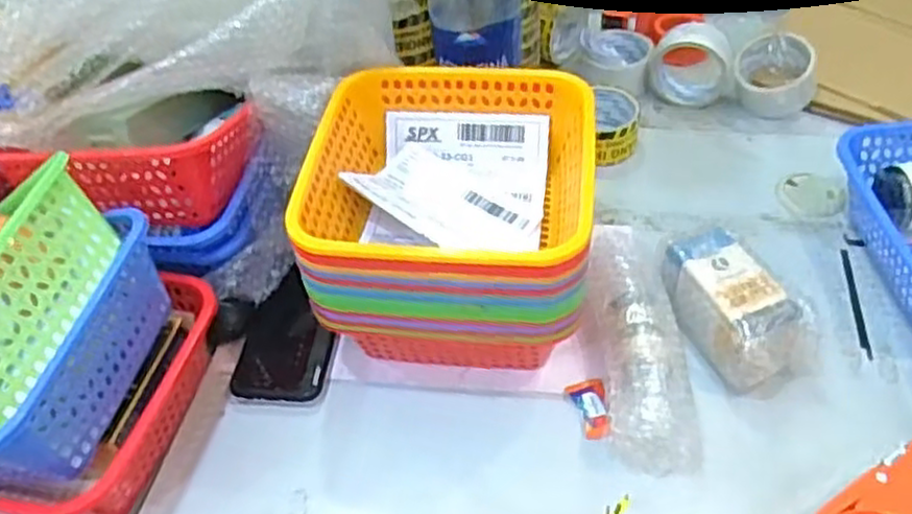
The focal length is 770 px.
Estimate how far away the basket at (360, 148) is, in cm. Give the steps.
Endpoints: (300, 169), (595, 178)
Physical size ≈ 24.8 cm
Size in the image = sqrt((595 - 300)^2 + (178 - 169)^2) = 295 px
Distance from the camera = focal length * physical size / size in the image = 770 * 24.8 / 295 = 64.7 cm
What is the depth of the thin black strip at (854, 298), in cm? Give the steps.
Endpoints: (842, 248), (868, 359)
Physical size ≈ 10.3 cm
Size in the image = sqrt((868 - 842)^2 + (359 - 248)^2) = 114 px
Distance from the camera = focal length * physical size / size in the image = 770 * 10.3 / 114 = 69.6 cm
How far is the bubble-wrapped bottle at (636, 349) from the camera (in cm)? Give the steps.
Endpoints: (613, 225), (663, 475)
Physical size ≈ 21.4 cm
Size in the image = sqrt((663 - 613)^2 + (475 - 225)^2) = 255 px
Distance from the camera = focal length * physical size / size in the image = 770 * 21.4 / 255 = 64.6 cm
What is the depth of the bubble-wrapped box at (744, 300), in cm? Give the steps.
Endpoints: (674, 238), (782, 371)
Physical size ≈ 14.7 cm
Size in the image = sqrt((782 - 674)^2 + (371 - 238)^2) = 171 px
Distance from the camera = focal length * physical size / size in the image = 770 * 14.7 / 171 = 66.2 cm
